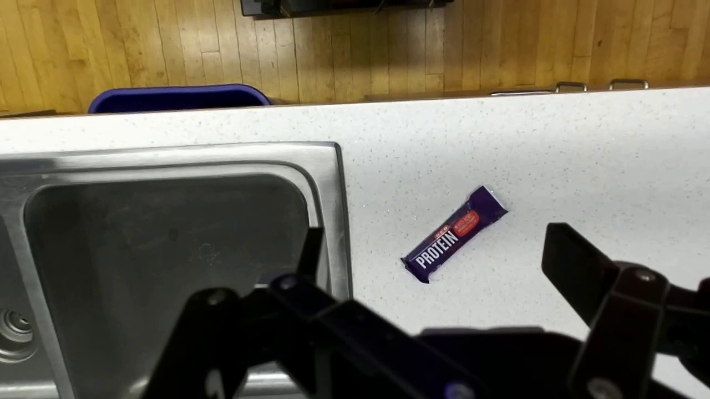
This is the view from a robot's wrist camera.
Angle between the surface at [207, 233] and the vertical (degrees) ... 88°
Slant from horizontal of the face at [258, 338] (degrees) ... 21°
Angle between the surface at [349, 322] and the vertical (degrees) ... 1°
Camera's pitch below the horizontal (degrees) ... 73°
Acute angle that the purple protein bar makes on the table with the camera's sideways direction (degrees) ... 46°
